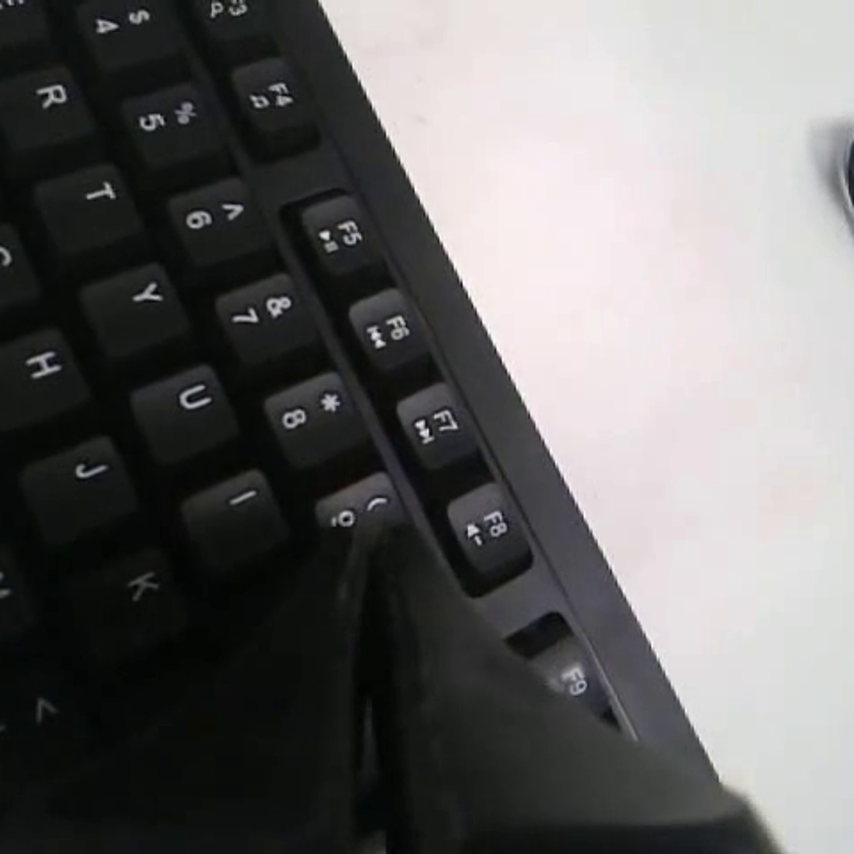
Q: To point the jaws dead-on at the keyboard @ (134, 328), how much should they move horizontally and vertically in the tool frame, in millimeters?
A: 37 left, then 33 up
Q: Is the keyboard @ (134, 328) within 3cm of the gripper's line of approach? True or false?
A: false
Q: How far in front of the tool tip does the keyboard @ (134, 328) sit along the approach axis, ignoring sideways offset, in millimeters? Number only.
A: 36
